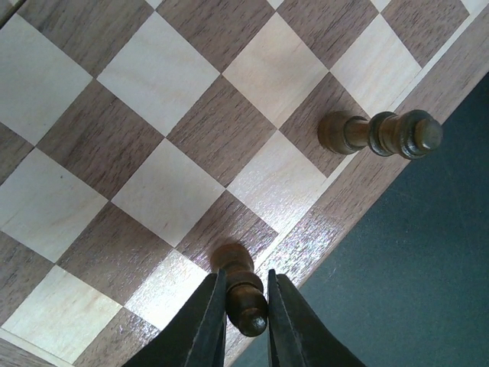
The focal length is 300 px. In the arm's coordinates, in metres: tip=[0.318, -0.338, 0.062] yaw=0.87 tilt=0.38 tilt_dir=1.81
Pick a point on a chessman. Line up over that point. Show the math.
Chessman: pixel (411, 134)
Going straight down, the gripper lands at: (247, 289)
Error right in the picture ~ 0.039 m
Error up in the picture ~ 0.049 m
Picture right, in the arm's axes = (cos(yaw), sin(yaw)) = (cos(0.87), sin(0.87)) = (0.645, 0.764)
Picture up, in the arm's axes = (-sin(yaw), cos(yaw)) = (-0.764, 0.645)
Move = error right * picture right + error up * picture up = 0.039 * (0.645, 0.764) + 0.049 * (-0.764, 0.645) = (-0.012, 0.061) m
Target = tip + move = (0.318, -0.338) + (-0.012, 0.061) = (0.306, -0.277) m
Distance to move = sqrt((-0.012)**2 + 0.061**2) = 0.062 m
Lined up already (within 0.02 m)? 0.062 >= 0.02, so no
